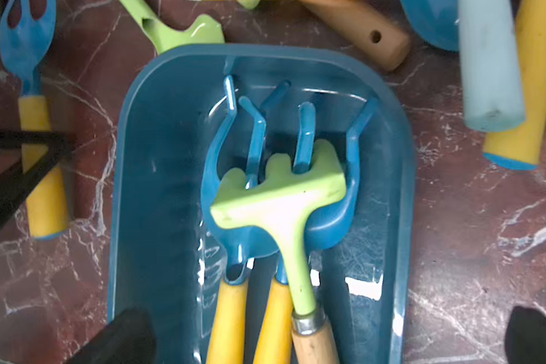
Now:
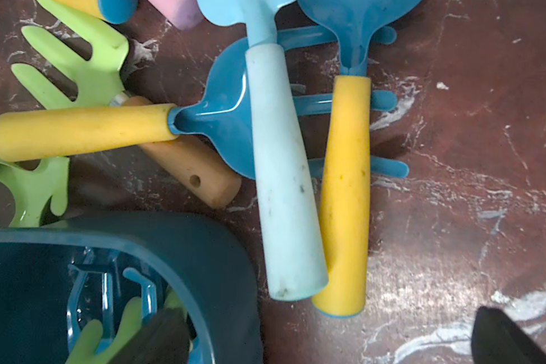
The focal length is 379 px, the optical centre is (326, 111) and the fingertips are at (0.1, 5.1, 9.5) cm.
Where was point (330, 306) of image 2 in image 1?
[512, 151]
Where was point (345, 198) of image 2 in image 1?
[542, 53]
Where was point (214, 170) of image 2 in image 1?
[392, 30]
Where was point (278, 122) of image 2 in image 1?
out of view
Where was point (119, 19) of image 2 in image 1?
out of view
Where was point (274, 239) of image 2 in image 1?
[485, 67]
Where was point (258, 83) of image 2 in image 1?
out of view
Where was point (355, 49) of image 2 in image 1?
out of view
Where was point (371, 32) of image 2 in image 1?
out of view
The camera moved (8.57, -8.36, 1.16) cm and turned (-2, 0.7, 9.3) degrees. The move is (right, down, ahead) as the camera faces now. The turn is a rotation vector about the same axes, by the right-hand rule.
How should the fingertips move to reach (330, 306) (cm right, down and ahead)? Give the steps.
In image 1: (512, 151)
Lens distortion: small
With the camera's turn undone = (512, 151) rotated by (2, -0.7, -9.3) degrees = (509, 108)
Disparity in y = 108 − 306 = -198 px
Pixels from centre = 108 − 111 = -3 px
Depth = (focal length × move down − pixels from centre × move ahead) / disparity = (379 × (-8.36) − (-3) × 1.16) / (-198) = (-3168.44 − (-3.48)) / (-198) = -3164.96 / (-198) = 16.0 cm
Right of the camera ≈ 0.1 cm
Down from the camera ≈ 7.7 cm
From the fingertips = (right, down, depth) − fingertips = (0.1, 7.7, 16.0) − (0.1, 5.1, 9.5) = (0.0, 2.6, 6.5) cm
Between the fingers? no
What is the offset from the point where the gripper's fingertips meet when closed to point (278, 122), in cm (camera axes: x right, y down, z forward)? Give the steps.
In image 1: out of view, so can't triangulate
Estimated depth ≈ 16.6 cm
Right of the camera = (x − centre x) × depth / focal length = (278 − 326) × 16.6 / 379 = -2.1 cm
Down from the camera = (y − centre y) × depth / focal length = (122 − 111) × 16.6 / 379 = 0.5 cm
From the fingertips = (right, down, depth) − fingertips = (-2.1, 0.5, 16.6) − (0.1, 5.1, 9.5) = (-2.2, -4.6, 7.1) cm
Between the fingers? no
